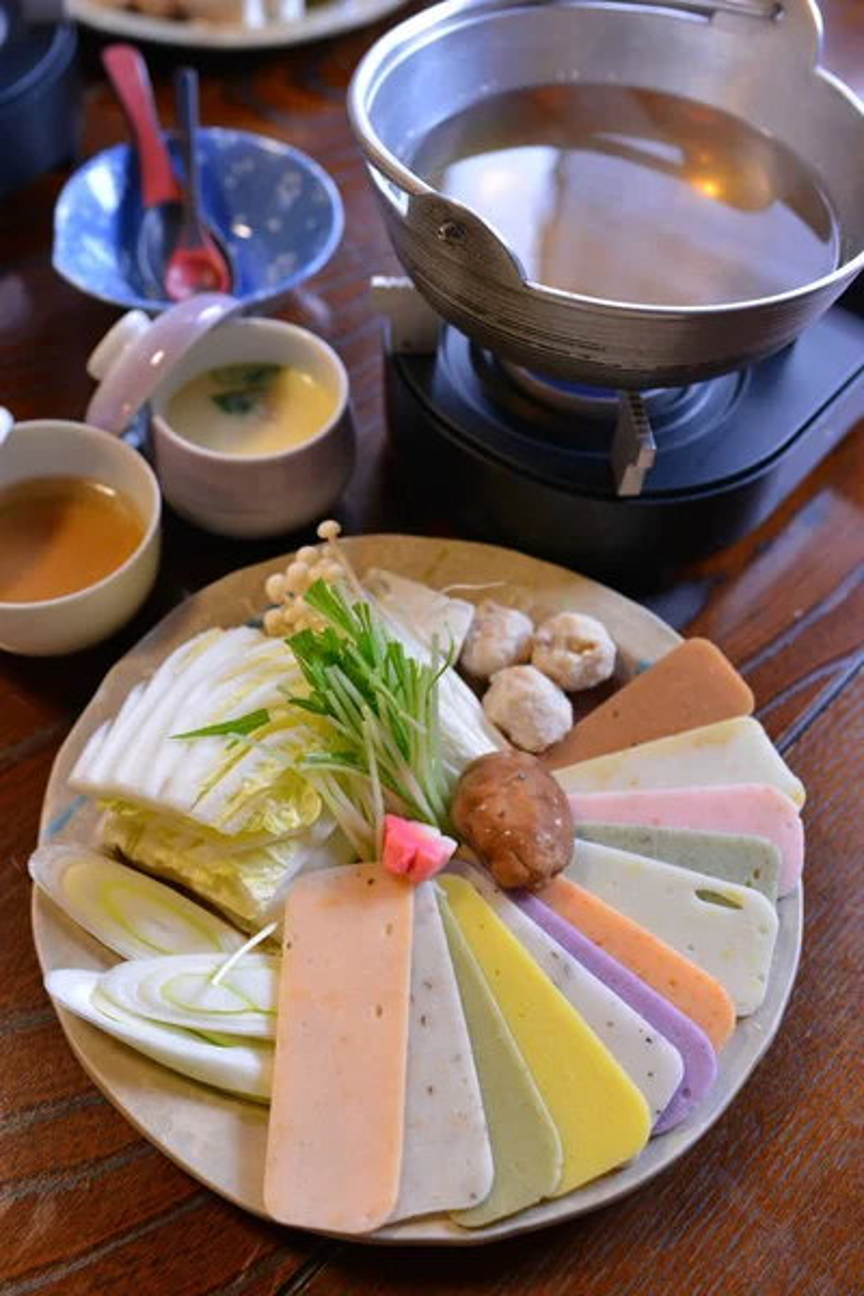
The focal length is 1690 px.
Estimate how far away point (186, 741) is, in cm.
60.9
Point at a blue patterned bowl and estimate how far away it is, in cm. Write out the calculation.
Pixel: (234, 204)
Opposite edges: (55, 232), (342, 208)
Size in pixels = sqrt((342 - 55)**2 + (232 - 208)**2) = 288 px
Actual size ~ 14.2 cm
Distance from the camera = focal length * actual size / size in pixels = 1690 * 14.2 / 288 = 83.3 cm
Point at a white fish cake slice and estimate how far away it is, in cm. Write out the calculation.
Pixel: (439, 1085)
Opposite edges: (426, 882), (448, 1206)
Size in pixels = sqrt((448 - 426)**2 + (1206 - 882)**2) = 325 px
Actual size ~ 10.5 cm
Distance from the camera = focal length * actual size / size in pixels = 1690 * 10.5 / 325 = 54.6 cm
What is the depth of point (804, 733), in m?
0.69
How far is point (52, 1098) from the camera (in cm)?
58.3
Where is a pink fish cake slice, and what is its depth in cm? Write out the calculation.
Pixel: (342, 1050)
Opposite edges: (329, 1227), (355, 869)
Size in pixels = sqrt((355 - 329)**2 + (1227 - 869)**2) = 359 px
Actual size ~ 11.8 cm
Distance from the camera = focal length * actual size / size in pixels = 1690 * 11.8 / 359 = 55.5 cm
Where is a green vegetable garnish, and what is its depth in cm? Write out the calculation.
Pixel: (370, 722)
Opposite edges: (335, 588), (376, 856)
Size in pixels = sqrt((376 - 335)**2 + (856 - 588)**2) = 271 px
Actual size ~ 9.8 cm
Distance from the camera = focal length * actual size / size in pixels = 1690 * 9.8 / 271 = 61.1 cm
